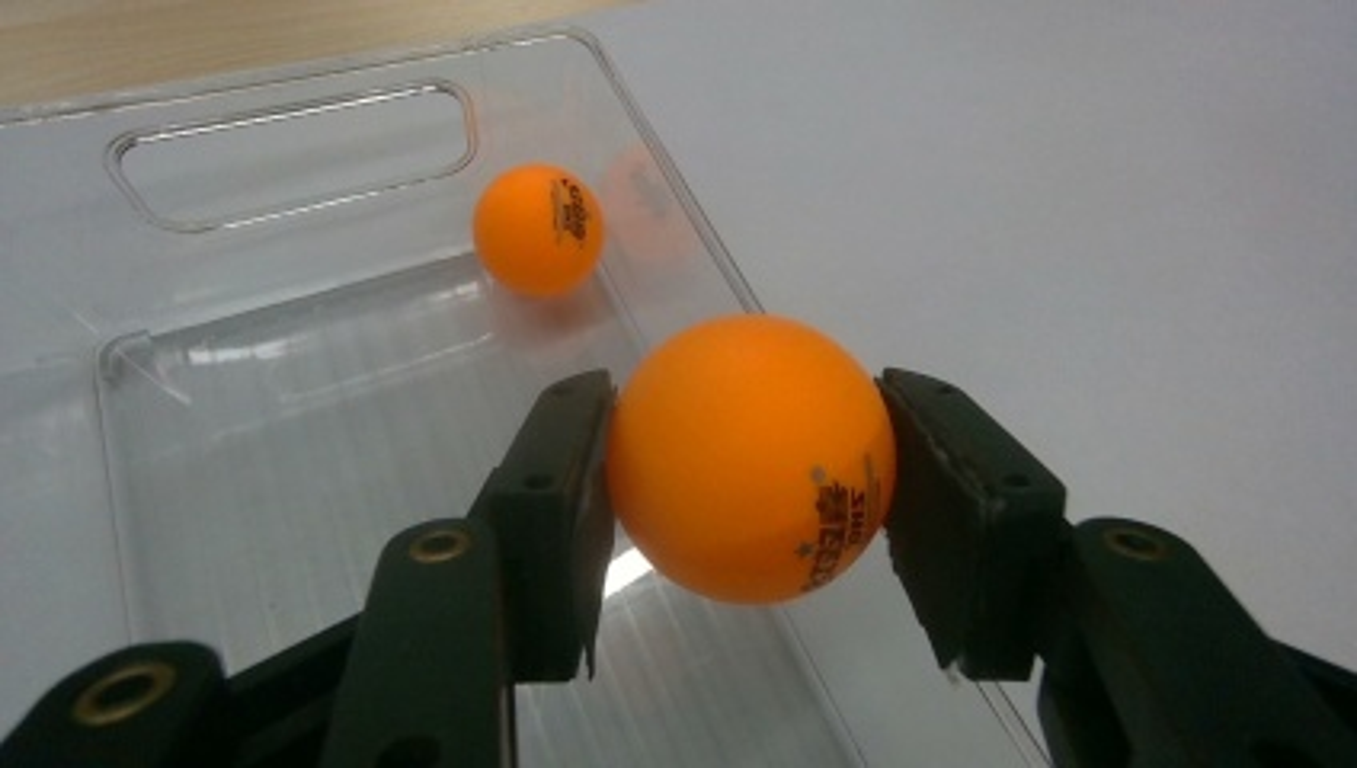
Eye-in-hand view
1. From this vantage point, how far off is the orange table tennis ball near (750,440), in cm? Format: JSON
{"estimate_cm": 6.9}
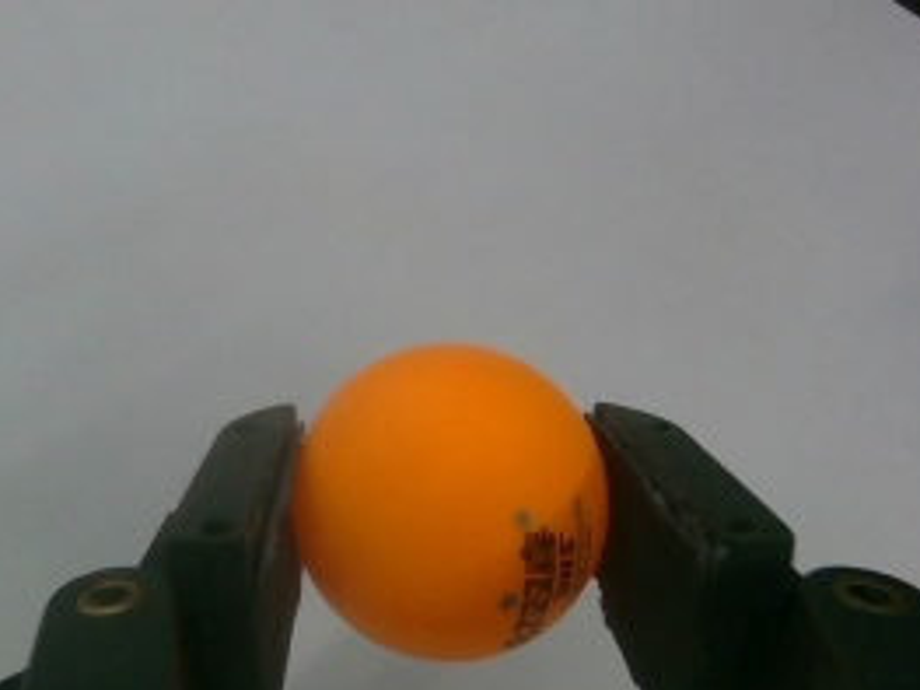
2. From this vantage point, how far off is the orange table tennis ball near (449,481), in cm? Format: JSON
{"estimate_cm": 7.0}
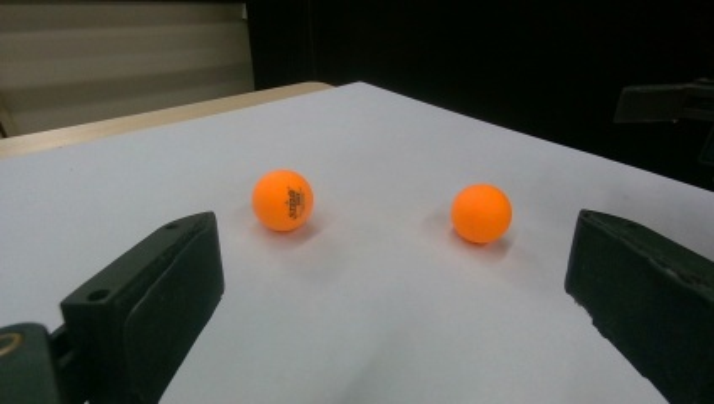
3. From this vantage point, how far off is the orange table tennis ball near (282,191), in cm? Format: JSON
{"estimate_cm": 22.6}
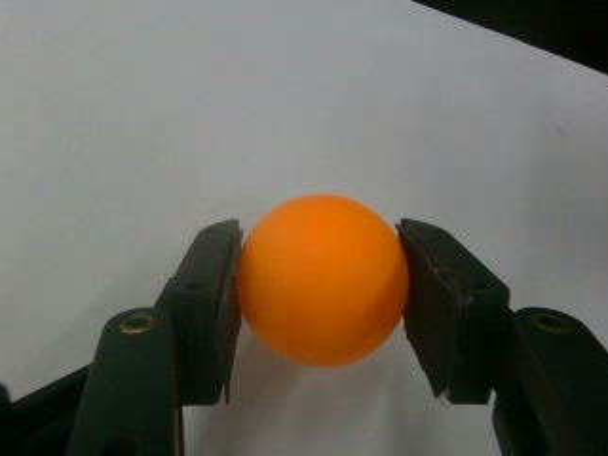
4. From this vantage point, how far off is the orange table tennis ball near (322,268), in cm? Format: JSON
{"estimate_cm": 7.1}
